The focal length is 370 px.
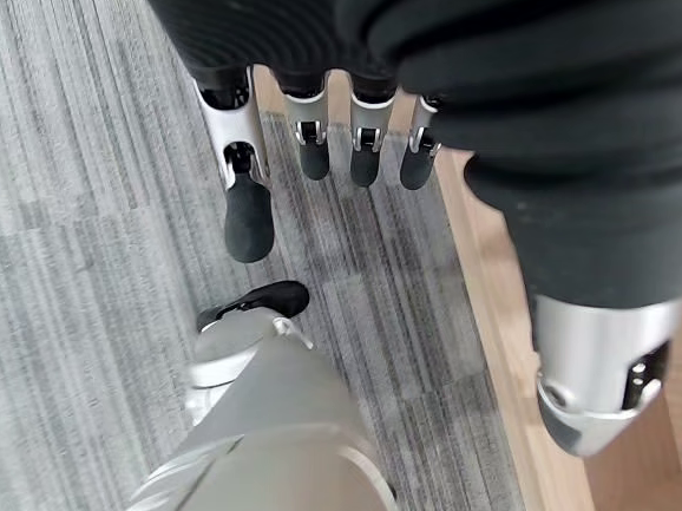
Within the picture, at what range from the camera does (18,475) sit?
0.513 metres

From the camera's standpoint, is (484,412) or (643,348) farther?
(484,412)

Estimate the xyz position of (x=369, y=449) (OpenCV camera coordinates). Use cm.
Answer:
(1.5, 10.2, 19.2)

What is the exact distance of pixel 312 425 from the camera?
0.179 meters

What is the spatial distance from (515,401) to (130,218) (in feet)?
2.385

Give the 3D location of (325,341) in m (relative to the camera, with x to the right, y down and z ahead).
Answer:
(-0.027, 0.150, 0.637)

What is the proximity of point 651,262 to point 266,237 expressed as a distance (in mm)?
101

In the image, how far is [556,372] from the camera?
3.01 inches

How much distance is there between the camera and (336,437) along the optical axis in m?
0.174

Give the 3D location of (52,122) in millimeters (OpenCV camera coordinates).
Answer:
(-438, -202, 565)

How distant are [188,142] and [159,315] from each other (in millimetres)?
283

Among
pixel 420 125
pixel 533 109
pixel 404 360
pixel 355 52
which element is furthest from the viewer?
pixel 404 360

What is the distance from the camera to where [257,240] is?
0.407 feet

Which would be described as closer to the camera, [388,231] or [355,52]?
[355,52]

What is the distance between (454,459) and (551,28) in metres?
0.782

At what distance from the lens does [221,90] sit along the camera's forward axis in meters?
0.100

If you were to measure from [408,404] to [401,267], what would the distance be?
0.824 ft

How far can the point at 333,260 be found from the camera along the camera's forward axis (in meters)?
0.651

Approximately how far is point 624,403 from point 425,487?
2.360 feet

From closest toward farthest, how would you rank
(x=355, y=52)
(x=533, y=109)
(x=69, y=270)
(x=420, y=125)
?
(x=533, y=109) < (x=355, y=52) < (x=420, y=125) < (x=69, y=270)

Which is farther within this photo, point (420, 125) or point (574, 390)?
point (420, 125)

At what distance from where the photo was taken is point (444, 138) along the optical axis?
0.217 feet

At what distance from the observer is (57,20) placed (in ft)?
1.897
